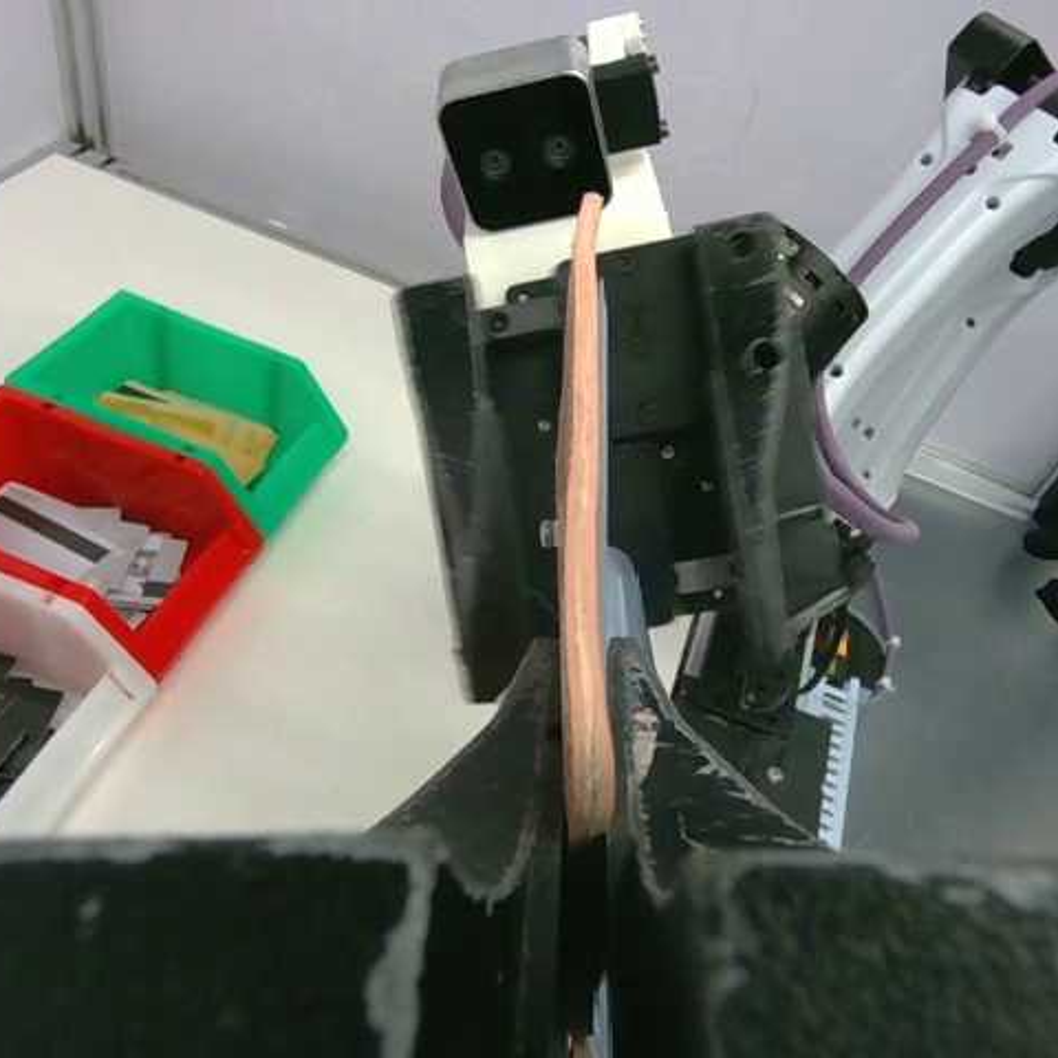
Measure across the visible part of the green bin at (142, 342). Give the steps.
Real size ≈ 18.4 cm
Edge pixels: (75, 325), (320, 471)
Apparent size = √((320 - 75)² + (471 - 325)²) = 285 px
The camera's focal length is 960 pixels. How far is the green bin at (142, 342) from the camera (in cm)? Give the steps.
Depth = focal length × real size / apparent size = 960 × 18.4 / 285 = 62.0 cm
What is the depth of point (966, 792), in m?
0.667
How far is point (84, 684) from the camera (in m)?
0.523
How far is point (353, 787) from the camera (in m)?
0.550
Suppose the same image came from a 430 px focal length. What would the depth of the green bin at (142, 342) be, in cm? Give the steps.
Depth = focal length × real size / apparent size = 430 × 18.4 / 285 = 27.8 cm
